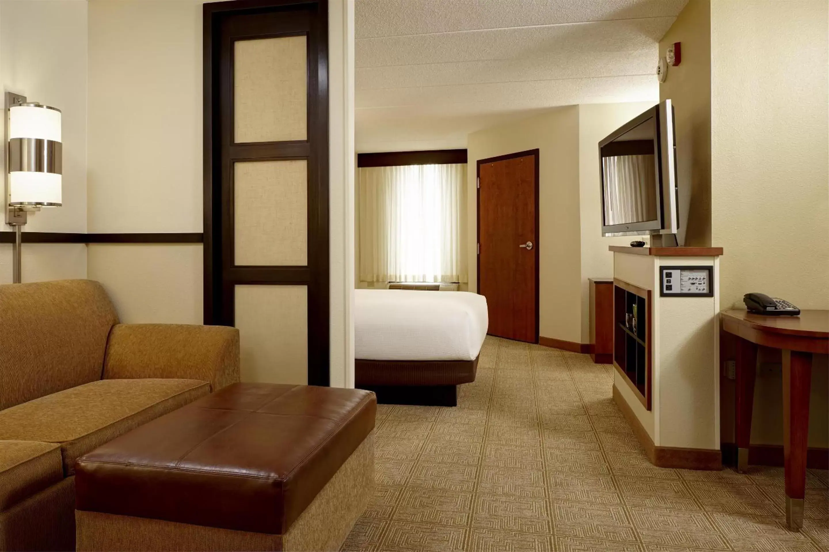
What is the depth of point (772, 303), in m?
2.258
